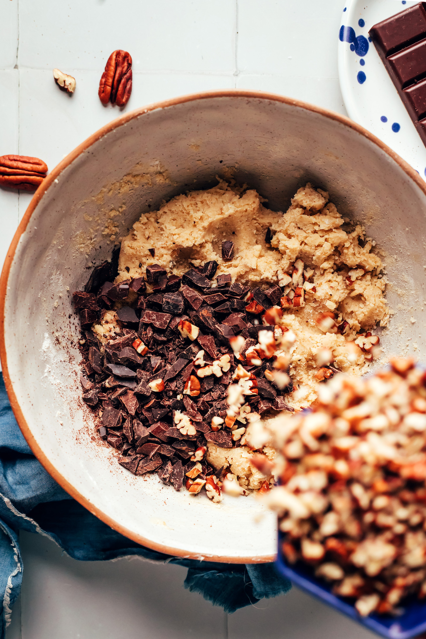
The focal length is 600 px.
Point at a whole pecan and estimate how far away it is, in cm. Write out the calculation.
Pixel: (116, 79)
Edge pixels: (112, 103), (121, 50)
Size in pixels = √((121 - 112)² + (103 - 50)²) = 54 px
True size ≈ 3.1 cm
Depth = focal length × true size / size in pixels = 600 × 3.1 / 54 = 34.4 cm
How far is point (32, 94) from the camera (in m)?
0.34
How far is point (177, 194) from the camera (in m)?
0.34
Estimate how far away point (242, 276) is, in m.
0.33
